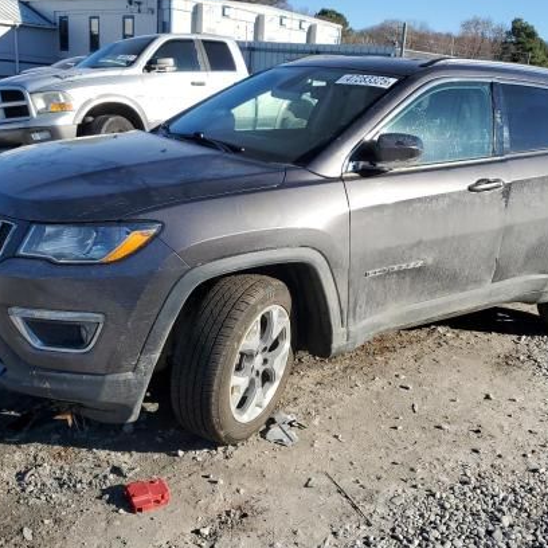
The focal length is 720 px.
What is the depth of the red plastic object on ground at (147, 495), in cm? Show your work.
Edge pixels: (125, 494), (170, 494)
Actual size ≈ 18.8 cm
Size in the image = 170 - 125 = 45 px
Distance = focal length * actual size / size in the image = 720 * 18.8 / 45 = 300.8 cm
